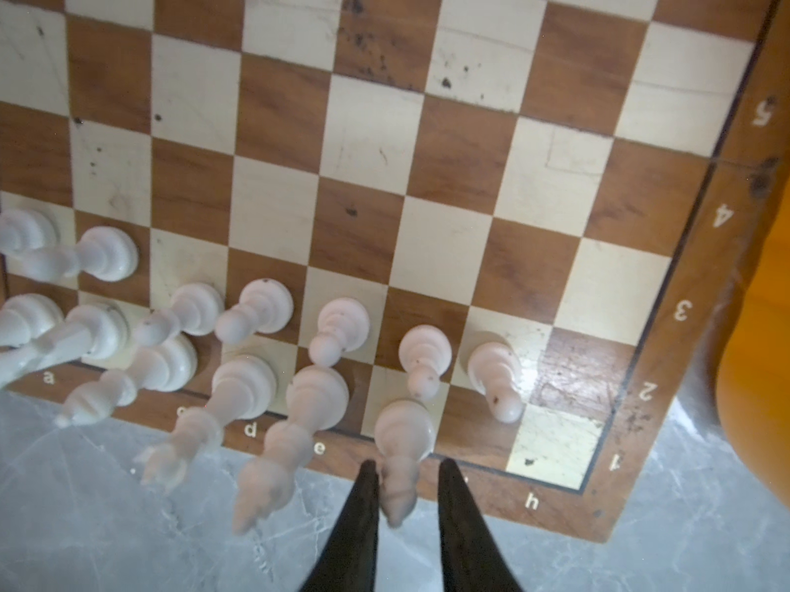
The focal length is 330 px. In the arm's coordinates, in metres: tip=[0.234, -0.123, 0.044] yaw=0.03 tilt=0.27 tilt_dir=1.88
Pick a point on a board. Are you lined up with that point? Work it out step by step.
Board: pixel (515, 169)
Spot straight below the gripper: (407, 482)
Offset right in the picture ≈ 0.029 m
Offset up in the picture ≈ 0.081 m
Picture right, in the arm's axes = (cos(yaw), sin(yaw)) = (cos(0.03), sin(0.03)) = (1.000, 0.030)
Picture up, in the arm's axes = (-sin(yaw), cos(yaw)) = (-0.030, 1.000)
Move = offset right × picture right + offset up × picture up = 0.029 × (1.000, 0.030) + 0.081 × (-0.030, 1.000) = (0.027, 0.082) m
New position = tip + move = (0.234, -0.123) + (0.027, 0.082) = (0.261, -0.041) m
Length of the move = √(0.027² + 0.082²) = 0.086 m
Lined up (within 0.02 m)? 0.086 ≥ 0.02, so no
